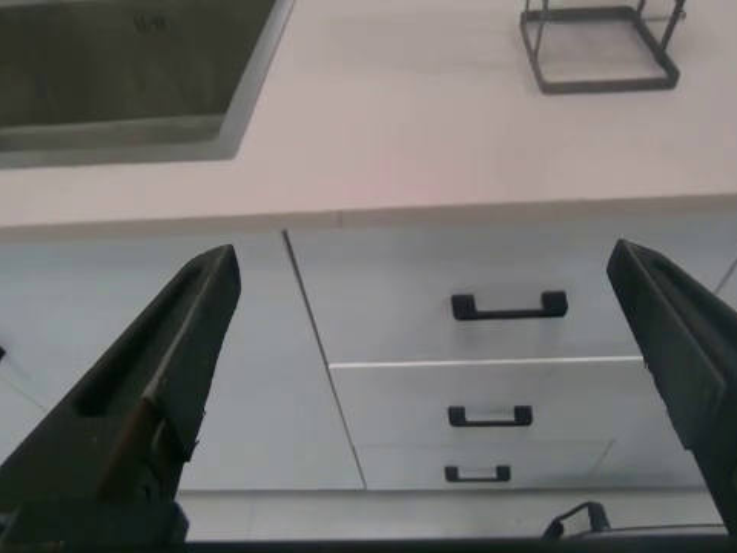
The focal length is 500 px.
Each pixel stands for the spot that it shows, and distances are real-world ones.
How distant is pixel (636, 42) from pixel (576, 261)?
25.2 cm
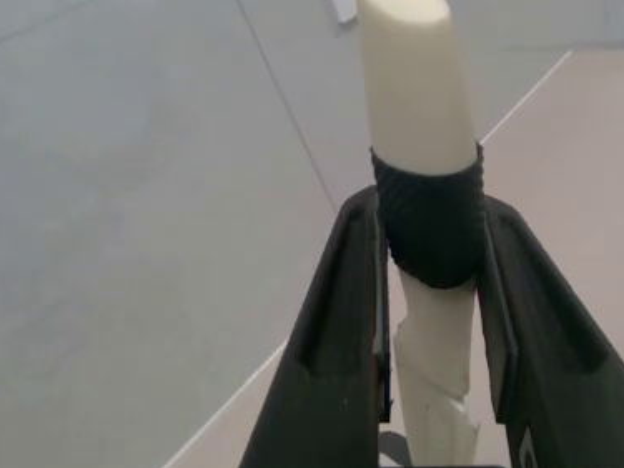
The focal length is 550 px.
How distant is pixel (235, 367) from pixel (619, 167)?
55.7 cm
